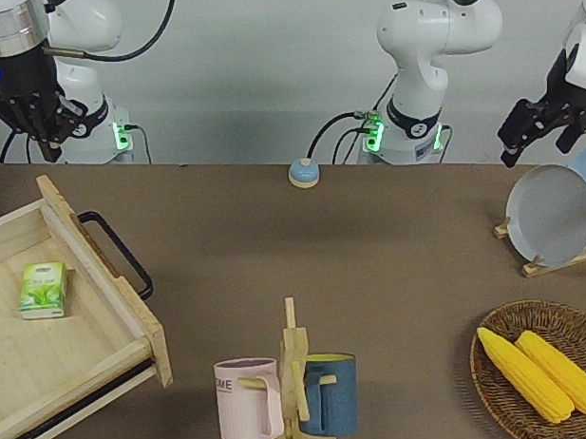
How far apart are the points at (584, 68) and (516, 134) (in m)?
0.126
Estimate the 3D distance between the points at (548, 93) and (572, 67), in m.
0.092
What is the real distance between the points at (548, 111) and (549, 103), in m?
0.010
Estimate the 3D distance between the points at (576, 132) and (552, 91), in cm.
11.8
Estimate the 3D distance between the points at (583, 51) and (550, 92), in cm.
9.0
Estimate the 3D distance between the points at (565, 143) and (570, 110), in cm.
9.2
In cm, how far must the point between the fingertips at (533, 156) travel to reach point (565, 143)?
4.7
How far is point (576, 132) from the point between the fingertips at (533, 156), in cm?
6.0
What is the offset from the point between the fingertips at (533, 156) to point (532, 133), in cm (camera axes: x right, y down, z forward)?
-3.3, -1.6, -6.6
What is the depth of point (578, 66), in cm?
60.5
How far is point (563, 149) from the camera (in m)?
0.805
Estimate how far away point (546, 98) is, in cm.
70.6
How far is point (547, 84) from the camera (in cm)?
70.1
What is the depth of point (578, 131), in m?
0.773
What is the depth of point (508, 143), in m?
0.738
